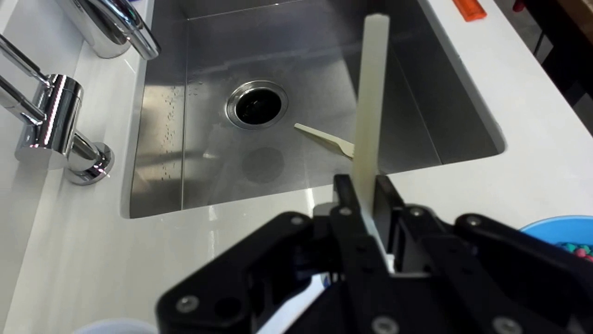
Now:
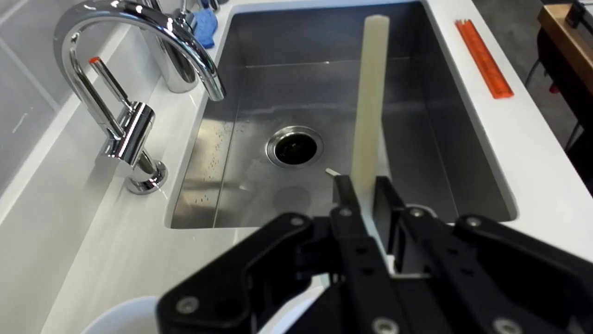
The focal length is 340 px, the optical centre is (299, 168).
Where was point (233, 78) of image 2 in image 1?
[174, 34]
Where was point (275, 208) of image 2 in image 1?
[247, 173]
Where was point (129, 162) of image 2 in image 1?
[60, 150]
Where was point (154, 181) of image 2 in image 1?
[100, 166]
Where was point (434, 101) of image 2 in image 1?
[400, 34]
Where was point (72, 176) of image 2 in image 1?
out of view
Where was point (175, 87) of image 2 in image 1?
[104, 51]
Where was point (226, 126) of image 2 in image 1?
[176, 91]
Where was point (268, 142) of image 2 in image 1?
[227, 103]
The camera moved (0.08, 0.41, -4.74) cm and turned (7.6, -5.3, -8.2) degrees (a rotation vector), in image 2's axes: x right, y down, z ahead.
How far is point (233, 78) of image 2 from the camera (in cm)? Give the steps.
In image 1: (174, 34)
Lens distortion: small
Without the rotation = (174, 34) rotated by (-7.6, 5.3, 8.2) degrees = (229, 73)
Parallax in y = 73 − 78 = -5 px, too small to triangulate
Estimated depth ≈ 75.9 cm
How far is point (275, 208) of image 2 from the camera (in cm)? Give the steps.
In image 1: (247, 173)
Lens distortion: small
Without the rotation = (247, 173) rotated by (-7.6, 5.3, 8.2) degrees = (275, 213)
Parallax in y = 213 − 208 = 5 px, too small to triangulate
Estimated depth ≈ 61.4 cm
